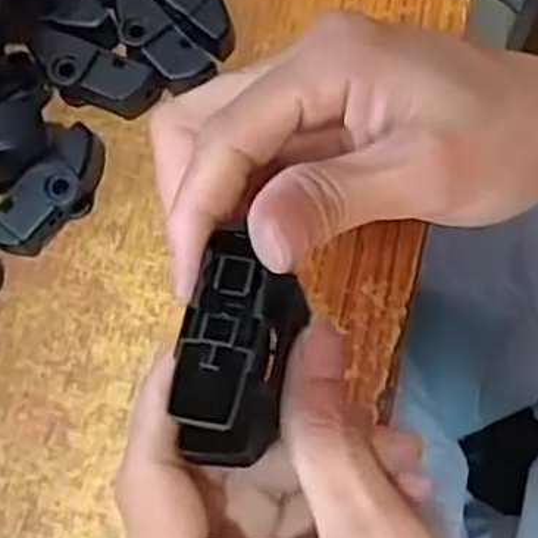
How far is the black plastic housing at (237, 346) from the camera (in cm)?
20.9
